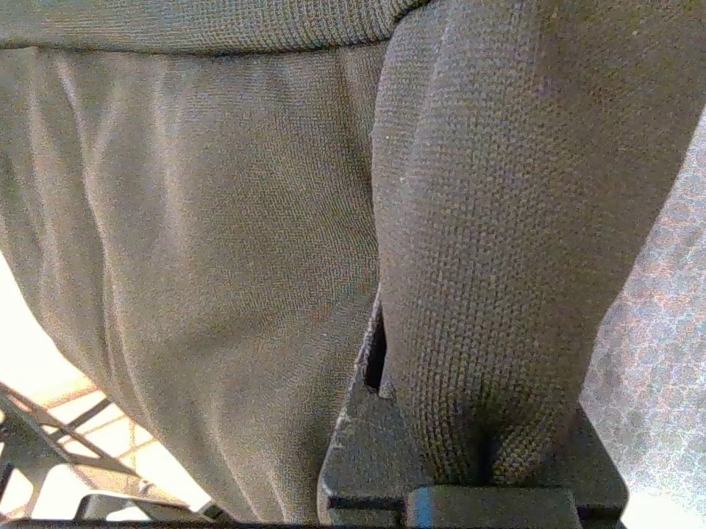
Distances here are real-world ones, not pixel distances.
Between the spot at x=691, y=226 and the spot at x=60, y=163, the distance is 25.8 cm.
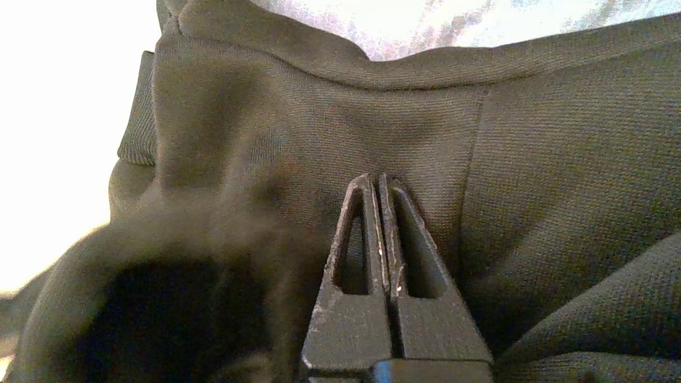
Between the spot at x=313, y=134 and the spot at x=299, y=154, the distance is 1.1 cm.
